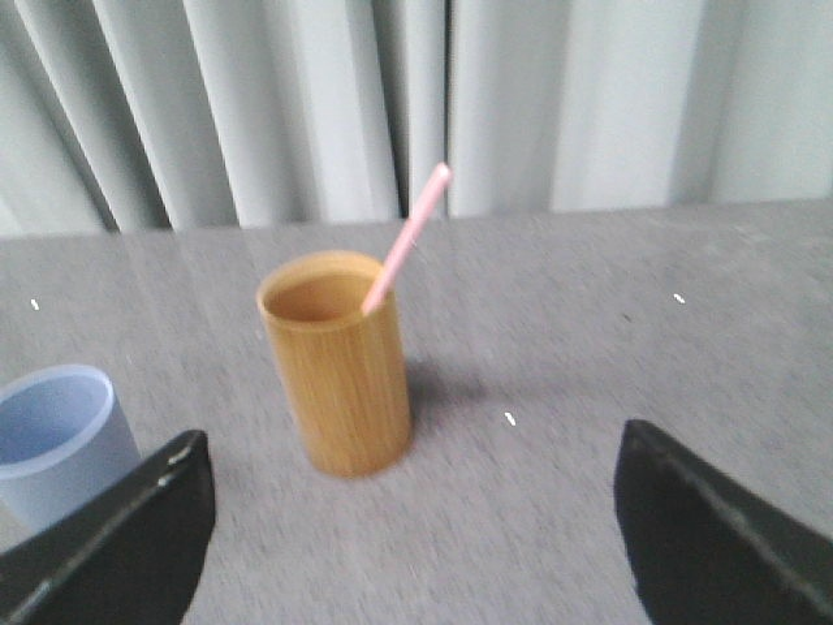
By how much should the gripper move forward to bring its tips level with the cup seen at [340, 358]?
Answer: 23.6 centimeters
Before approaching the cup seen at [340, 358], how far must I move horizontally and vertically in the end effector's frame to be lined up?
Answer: left 4.6 centimeters / down 9.2 centimeters
